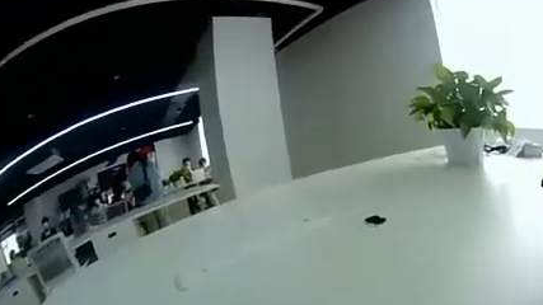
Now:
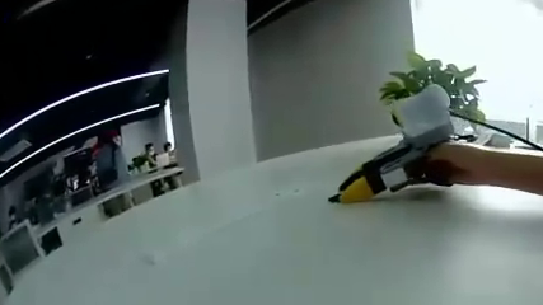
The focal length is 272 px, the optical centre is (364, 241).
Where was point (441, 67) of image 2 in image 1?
[468, 79]
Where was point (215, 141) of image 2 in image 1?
[249, 158]
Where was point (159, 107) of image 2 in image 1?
[192, 124]
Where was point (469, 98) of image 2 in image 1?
[498, 109]
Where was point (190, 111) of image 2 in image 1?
[222, 128]
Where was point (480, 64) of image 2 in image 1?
[504, 74]
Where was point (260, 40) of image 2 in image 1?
[287, 56]
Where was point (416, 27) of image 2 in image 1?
[440, 38]
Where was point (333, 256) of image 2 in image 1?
[363, 273]
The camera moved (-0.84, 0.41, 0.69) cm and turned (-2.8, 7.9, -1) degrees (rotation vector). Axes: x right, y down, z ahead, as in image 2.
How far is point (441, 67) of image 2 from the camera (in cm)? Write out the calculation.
Match in image 1: (468, 79)
Lens distortion: too large to triangulate
Estimated depth ≈ 74.3 cm
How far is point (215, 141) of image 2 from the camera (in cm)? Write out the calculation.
Match in image 1: (249, 158)
Lens distortion: too large to triangulate
Estimated depth ≈ 228.2 cm
